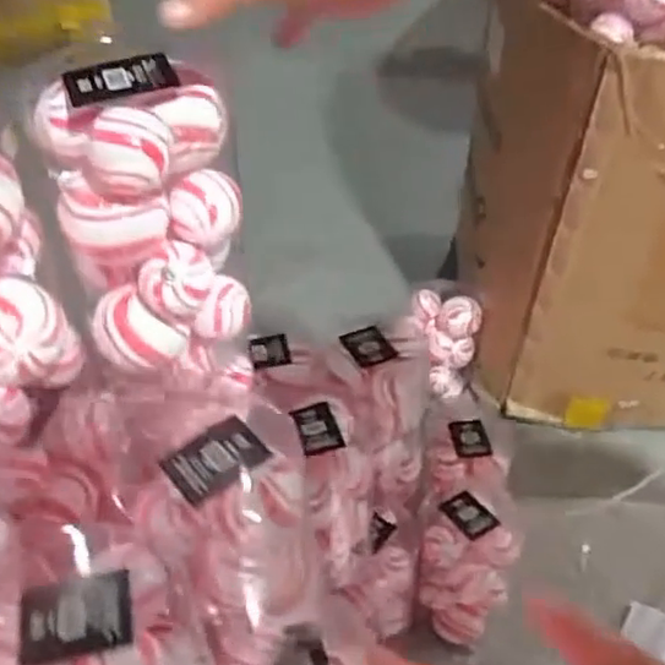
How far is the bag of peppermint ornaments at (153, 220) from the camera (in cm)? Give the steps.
Opposite edges: (111, 61), (204, 384)
Physical span ≈ 21.9 cm
Span in pixels = sqrt((204 - 111)^2 + (384 - 61)^2) = 336 px
Focal length ≈ 770 px
Distance from the camera = focal length * physical span / span in pixels = 770 * 21.9 / 336 = 50.2 cm
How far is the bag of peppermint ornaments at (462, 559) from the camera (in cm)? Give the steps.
Opposite edges: (477, 493), (440, 639)
Physical span ≈ 19.7 cm
Span in pixels = sqrt((477 - 440)^2 + (639 - 493)^2) = 151 px
Distance from the camera = focal length * physical span / span in pixels = 770 * 19.7 / 151 = 100.5 cm
